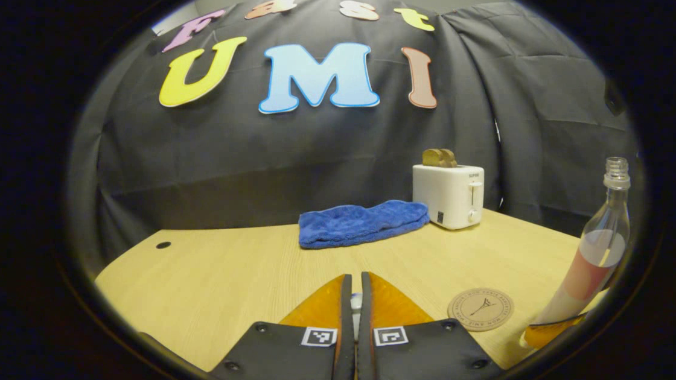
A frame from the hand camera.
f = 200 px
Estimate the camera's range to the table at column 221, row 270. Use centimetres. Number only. 29.1
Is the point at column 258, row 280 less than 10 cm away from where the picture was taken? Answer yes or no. no
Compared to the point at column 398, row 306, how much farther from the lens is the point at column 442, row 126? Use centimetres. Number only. 53.5
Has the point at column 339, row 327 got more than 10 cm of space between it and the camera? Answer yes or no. no
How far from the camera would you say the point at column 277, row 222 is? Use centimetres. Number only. 55.2
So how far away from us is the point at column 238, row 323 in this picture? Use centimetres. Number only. 16.1
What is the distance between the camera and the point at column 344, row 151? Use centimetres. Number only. 55.3
